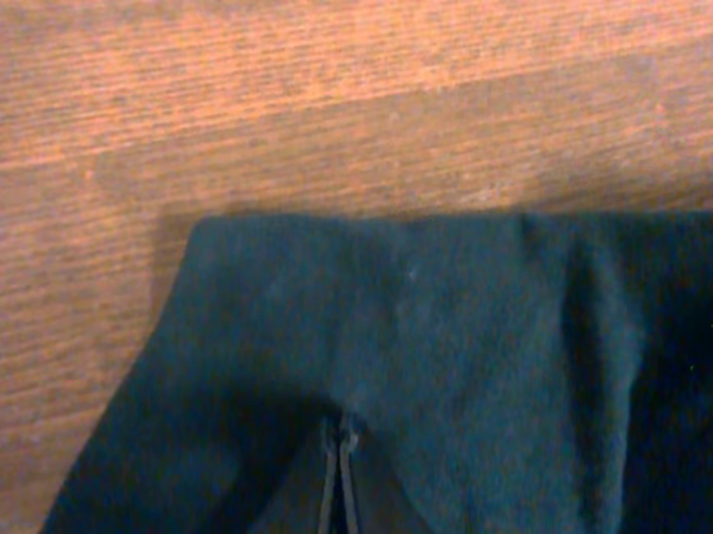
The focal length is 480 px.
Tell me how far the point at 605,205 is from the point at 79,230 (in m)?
0.131

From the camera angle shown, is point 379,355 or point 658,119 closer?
point 379,355

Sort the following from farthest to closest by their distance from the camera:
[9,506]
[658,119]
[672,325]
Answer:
1. [658,119]
2. [672,325]
3. [9,506]

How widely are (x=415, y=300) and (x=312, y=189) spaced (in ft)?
0.122

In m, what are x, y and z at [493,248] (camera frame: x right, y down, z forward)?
(0.033, -0.004, 0.116)

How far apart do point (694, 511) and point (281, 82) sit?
13.8 cm

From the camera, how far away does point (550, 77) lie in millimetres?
136

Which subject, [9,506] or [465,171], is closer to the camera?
[9,506]

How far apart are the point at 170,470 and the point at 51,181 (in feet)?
0.242

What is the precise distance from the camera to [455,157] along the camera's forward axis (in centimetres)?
12.6

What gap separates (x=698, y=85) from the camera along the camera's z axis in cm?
14.0

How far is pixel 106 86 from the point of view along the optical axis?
0.400ft

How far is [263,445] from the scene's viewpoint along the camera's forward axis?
10.1 cm

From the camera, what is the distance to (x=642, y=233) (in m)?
0.121

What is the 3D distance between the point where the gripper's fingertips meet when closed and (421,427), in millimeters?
20

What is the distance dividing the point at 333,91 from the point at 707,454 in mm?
123

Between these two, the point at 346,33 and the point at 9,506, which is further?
the point at 346,33

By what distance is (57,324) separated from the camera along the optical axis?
0.105 meters

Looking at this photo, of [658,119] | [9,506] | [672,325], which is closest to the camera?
[9,506]

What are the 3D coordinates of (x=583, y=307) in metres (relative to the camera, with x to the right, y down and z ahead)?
(0.053, 0.010, 0.114)

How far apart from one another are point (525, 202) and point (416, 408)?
5.9cm

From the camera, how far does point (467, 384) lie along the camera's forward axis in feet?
0.352

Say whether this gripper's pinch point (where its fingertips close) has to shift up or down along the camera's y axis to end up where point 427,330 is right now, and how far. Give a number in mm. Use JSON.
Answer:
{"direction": "up", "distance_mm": 20}

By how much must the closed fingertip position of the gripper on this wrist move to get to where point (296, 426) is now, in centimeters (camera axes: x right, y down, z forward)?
(-0.9, 0.0, 0.7)

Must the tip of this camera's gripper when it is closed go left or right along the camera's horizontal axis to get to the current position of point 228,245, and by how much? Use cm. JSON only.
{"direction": "left", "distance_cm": 2.6}

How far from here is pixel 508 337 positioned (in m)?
0.111

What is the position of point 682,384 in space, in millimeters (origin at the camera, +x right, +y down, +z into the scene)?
(76, 27, 113)
